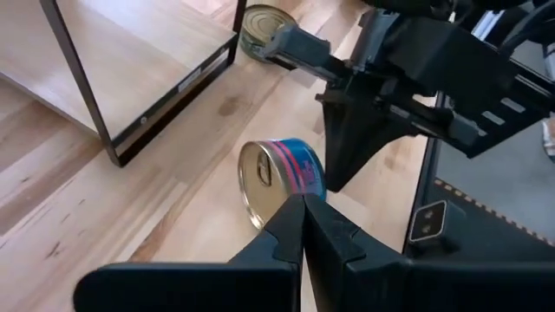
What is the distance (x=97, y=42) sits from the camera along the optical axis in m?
0.27

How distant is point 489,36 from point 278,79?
38.6 centimetres

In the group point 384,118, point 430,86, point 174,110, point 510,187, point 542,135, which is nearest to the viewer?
point 430,86

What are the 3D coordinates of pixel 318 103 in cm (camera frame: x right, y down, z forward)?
(5.3, -7.4, 37.8)

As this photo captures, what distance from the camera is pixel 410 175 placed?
35.9 cm

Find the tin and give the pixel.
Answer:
(277,177)

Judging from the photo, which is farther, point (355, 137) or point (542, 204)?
point (542, 204)

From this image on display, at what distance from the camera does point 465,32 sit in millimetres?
143

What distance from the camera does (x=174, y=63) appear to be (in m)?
0.29

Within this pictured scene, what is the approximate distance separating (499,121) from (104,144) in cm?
70.6

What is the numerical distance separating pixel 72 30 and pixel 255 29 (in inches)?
8.02

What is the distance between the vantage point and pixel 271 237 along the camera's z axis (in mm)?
69

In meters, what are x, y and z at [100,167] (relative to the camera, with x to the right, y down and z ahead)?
(-0.166, 0.009, 0.259)

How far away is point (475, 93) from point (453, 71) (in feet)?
0.07

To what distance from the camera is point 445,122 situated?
0.22 m

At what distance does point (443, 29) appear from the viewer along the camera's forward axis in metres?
0.15

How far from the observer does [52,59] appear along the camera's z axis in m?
0.25

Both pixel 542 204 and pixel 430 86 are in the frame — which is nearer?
pixel 430 86
